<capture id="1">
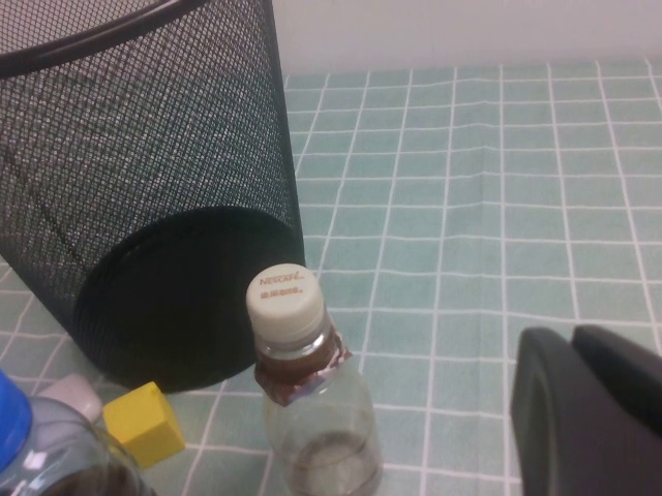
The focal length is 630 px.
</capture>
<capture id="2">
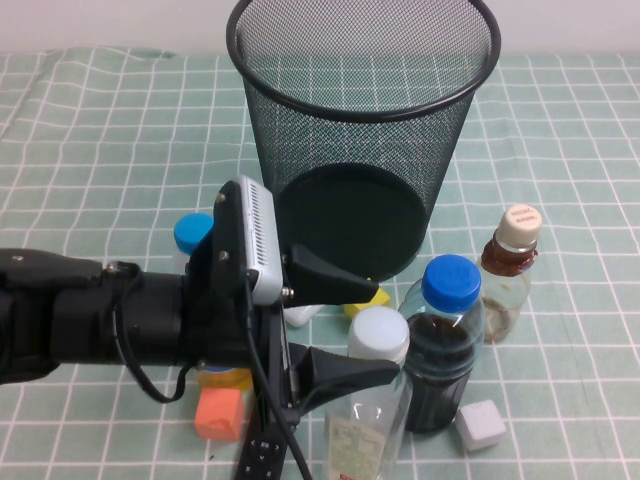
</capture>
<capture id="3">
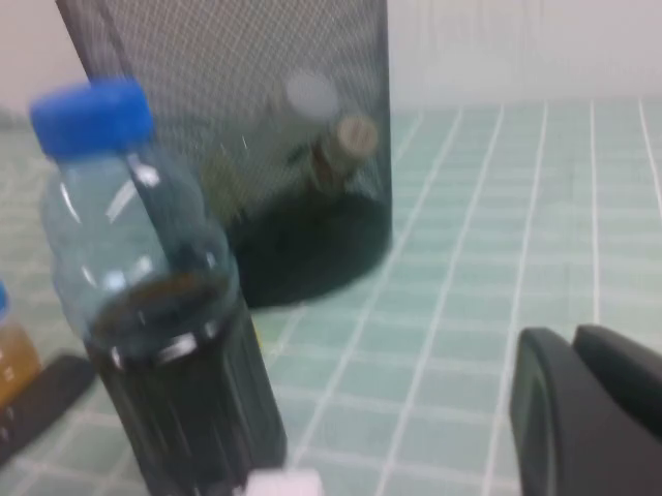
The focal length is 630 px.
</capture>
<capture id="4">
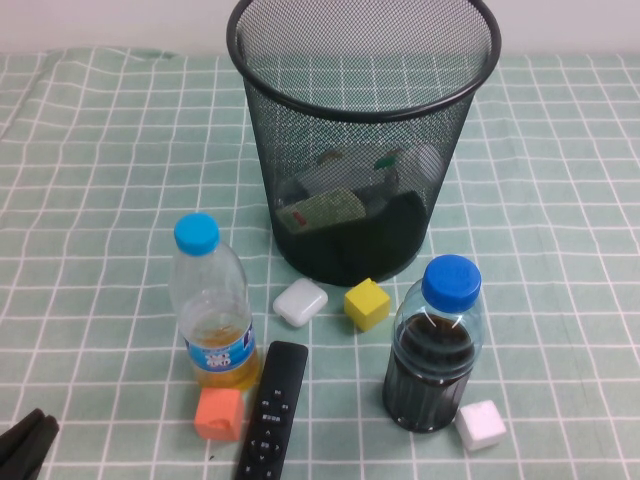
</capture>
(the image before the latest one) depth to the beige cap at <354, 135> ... 0.409 m
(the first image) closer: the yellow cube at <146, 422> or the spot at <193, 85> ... The spot at <193, 85>
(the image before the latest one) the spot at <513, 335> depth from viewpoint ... 0.374 m
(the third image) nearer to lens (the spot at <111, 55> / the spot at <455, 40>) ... The spot at <111, 55>
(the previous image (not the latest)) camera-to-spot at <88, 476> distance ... 0.336 m
